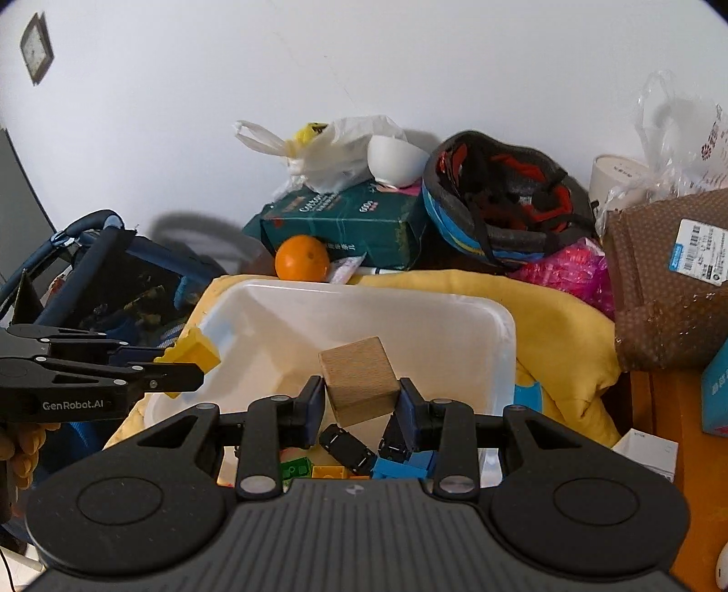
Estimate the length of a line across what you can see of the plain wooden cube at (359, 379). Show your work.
True span ~ 3.2 cm
Edge pixels: (348, 344), (372, 419)
Apparent span = sqrt((372 - 348)**2 + (419 - 344)**2) = 79 px
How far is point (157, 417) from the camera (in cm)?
22.9
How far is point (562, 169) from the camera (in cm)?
42.9
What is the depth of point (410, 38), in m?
0.393
